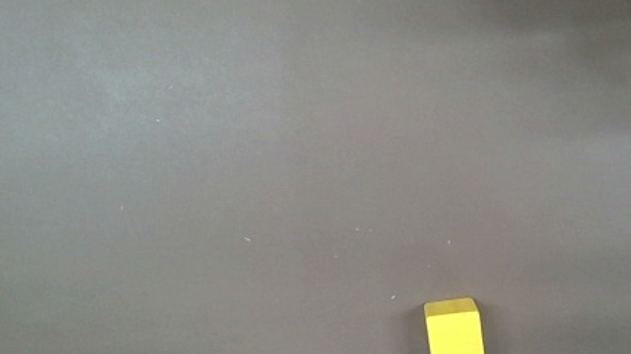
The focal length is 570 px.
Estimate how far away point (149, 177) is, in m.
0.56
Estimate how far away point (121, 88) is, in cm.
54.9
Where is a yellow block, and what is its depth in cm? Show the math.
Pixel: (452, 322)
Endpoints: (429, 335), (479, 328)
Size in the image = √((479 - 429)² + (335 - 328)²) = 50 px
True size ≈ 4.7 cm
Depth = focal length · true size / size in the image = 570 · 4.7 / 50 = 53.6 cm
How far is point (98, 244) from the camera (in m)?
0.57
